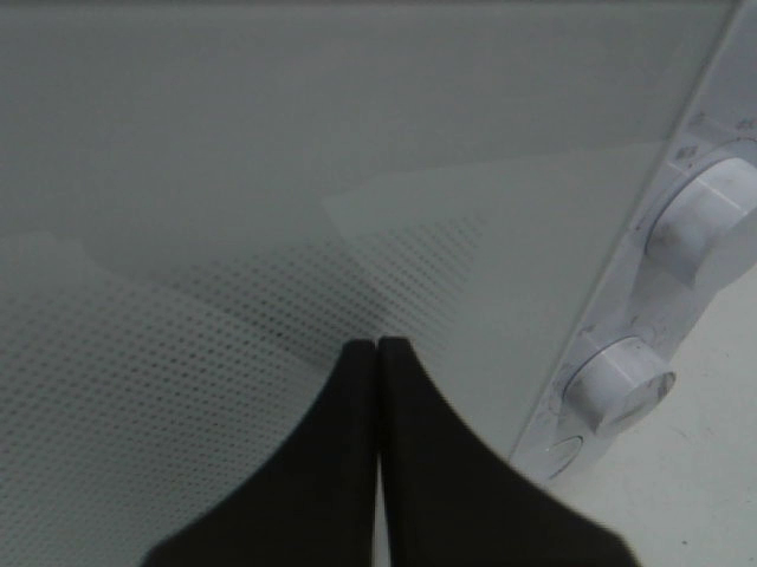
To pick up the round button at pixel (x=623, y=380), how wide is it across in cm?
Around 3.4 centimetres.
